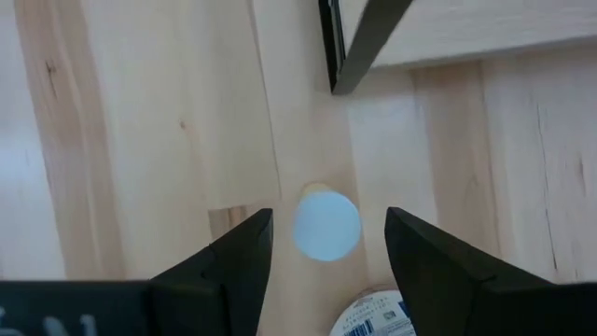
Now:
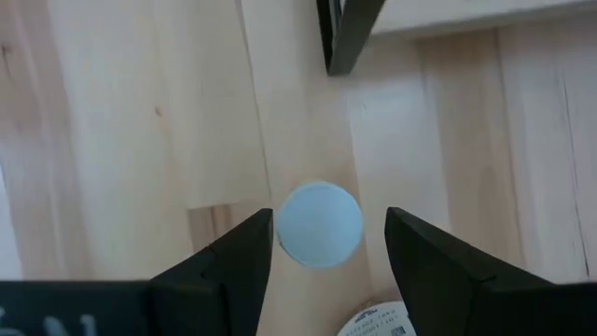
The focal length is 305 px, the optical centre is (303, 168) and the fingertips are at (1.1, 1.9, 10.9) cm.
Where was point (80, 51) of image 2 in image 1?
[115, 71]
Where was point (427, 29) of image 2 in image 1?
[421, 63]
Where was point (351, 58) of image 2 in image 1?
[352, 84]
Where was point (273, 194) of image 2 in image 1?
[283, 196]
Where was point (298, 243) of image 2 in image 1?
[306, 240]
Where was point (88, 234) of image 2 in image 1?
[121, 233]
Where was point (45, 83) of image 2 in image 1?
[84, 99]
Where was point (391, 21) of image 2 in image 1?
[388, 59]
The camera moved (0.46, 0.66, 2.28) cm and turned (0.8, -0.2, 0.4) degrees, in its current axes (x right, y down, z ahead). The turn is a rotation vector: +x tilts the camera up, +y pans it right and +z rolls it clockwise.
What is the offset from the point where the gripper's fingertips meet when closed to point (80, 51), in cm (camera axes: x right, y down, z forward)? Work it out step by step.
Same point in image 1: (115, 71)
Lens distortion: small
Corrected for the turn = (115, 71) rotated by (-0.8, 0.2, -0.4) degrees = (117, 77)
Shift in x = 117 - 80 = 37 px
Pixels from centre = 117 - 303 = -186 px
Depth = (focal length · move right - pixels from centre · move ahead) / shift = (305 · 0.46 - (-186) · 2.28) / 37 = (140.3 - (-424.08)) / 37 = 564.38 / 37 = 15.3 cm
Right of the camera = (x - centre x) · depth / focal length = (80 - 303) · 15.3 / 305 = -11.2 cm
Down from the camera = (y - centre y) · depth / focal length = (51 - 168) · 15.3 / 305 = -5.9 cm
From the fingertips = (right, down, depth) - fingertips = (-11.2, -5.9, 15.3) - (1.1, 1.9, 10.9) = (-12.3, -7.8, 4.4) cm
Would closing now pinch that exact spot? no
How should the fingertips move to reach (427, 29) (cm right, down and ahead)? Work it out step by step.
Same point in image 1: (421, 63)
Lens distortion: small
Corrected for the turn = (421, 63) rotated by (-0.8, 0.2, -0.4) degrees = (421, 67)
Shift in y = 67 - 29 = 38 px
Pixels from centre = 67 - 168 = -101 px
Depth = (focal length · move down - pixels from centre · move ahead) / shift = (305 · 0.66 - (-101) · 2.28) / 38 = (201.3 - (-230.28)) / 38 = 431.58 / 38 = 11.4 cm
Right of the camera = (x - centre x) · depth / focal length = (427 - 303) · 11.4 / 305 = 4.6 cm
Down from the camera = (y - centre y) · depth / focal length = (29 - 168) · 11.4 / 305 = -5.2 cm
From the fingertips = (right, down, depth) - fingertips = (4.6, -5.2, 11.4) - (1.1, 1.9, 10.9) = (3.5, -7.1, 0.5) cm
Would closing now pinch that exact spot? no
